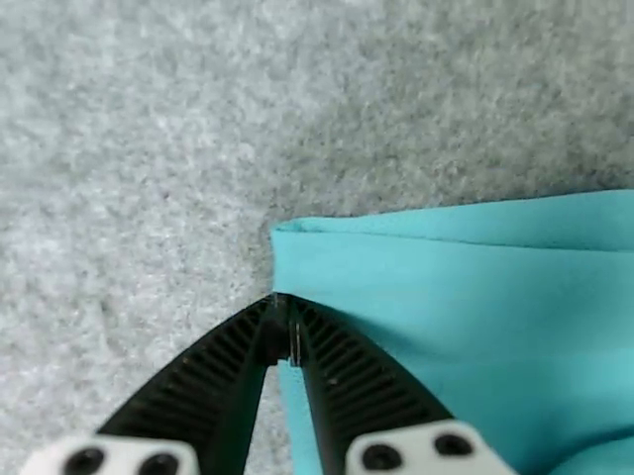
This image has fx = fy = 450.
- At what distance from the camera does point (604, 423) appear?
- About 12.6cm
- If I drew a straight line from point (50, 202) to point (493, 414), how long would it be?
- About 13.1cm
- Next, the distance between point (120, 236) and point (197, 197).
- About 2.3cm
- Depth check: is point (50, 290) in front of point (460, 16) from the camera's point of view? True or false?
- False
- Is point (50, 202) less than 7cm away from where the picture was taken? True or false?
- False
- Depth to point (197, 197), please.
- About 11.4cm
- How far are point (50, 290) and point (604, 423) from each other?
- About 15.7cm
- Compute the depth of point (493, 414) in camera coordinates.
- About 12.7cm
